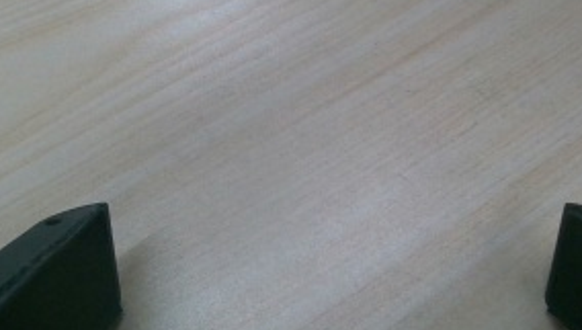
In this image, the depth of the table seen at (294, 130) is roughly 131 mm.
The depth of pixel (554, 158) is 126 mm.
Pixel (419, 173) lies at roughly 124 mm from the camera.
The camera's distance to pixel (462, 171) comes out to 124 mm.
From where the picture was taken, pixel (164, 119) is about 133 mm away.
In camera coordinates, pixel (123, 105) has a depth of 136 mm.
The estimated distance from the table seen at (294, 130) to pixel (474, 109) is 55 mm.
The depth at pixel (326, 148) is 128 mm.
